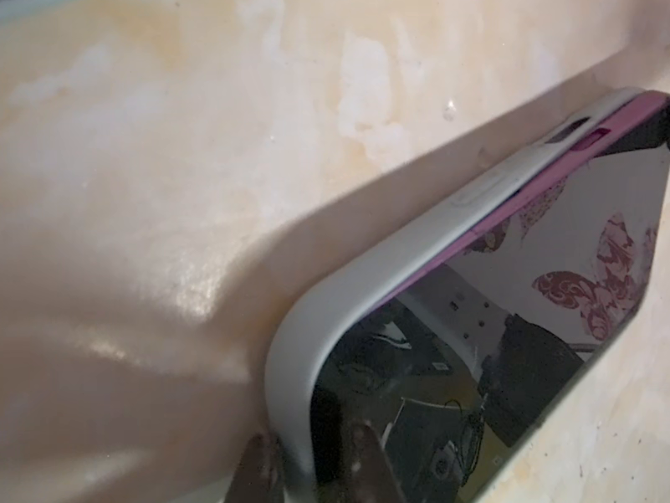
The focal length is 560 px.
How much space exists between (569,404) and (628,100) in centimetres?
9.8

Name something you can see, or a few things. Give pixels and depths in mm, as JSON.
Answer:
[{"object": "grey phone case", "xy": [299, 364], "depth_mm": 95}]

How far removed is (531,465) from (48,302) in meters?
0.17

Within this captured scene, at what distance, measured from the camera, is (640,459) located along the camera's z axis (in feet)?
0.90

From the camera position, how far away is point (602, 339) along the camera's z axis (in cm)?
17.7

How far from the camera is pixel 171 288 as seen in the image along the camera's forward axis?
8.5cm

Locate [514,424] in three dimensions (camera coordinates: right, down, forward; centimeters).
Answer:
(4.3, 3.7, 14.7)

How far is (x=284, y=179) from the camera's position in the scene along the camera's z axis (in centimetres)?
9.3

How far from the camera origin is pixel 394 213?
4.50 inches

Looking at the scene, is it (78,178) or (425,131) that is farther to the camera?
(425,131)

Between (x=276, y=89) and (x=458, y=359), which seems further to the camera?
(x=458, y=359)

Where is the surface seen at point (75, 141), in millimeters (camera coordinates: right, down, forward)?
(-33, -13, 68)

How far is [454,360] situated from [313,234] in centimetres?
4.2

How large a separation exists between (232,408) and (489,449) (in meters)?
0.07

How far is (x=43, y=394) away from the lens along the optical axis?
0.252ft

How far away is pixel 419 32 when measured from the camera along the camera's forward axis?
0.10 metres

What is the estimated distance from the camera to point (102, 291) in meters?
0.08

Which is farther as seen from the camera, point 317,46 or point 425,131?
point 425,131
